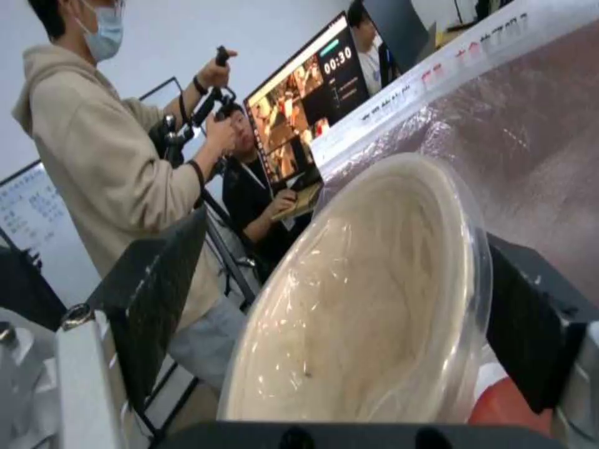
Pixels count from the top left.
**Judging by depth only, is pixel column 94, row 108 nearer to the viewer than pixel column 424, row 98?**
nope

**What is the distance between the camera and pixel column 562, row 86? Reply in plain English.**
Maybe 23.3 centimeters.

**Range to pixel column 86, row 102? Reply in plain English.**
74.9 centimeters from the camera.

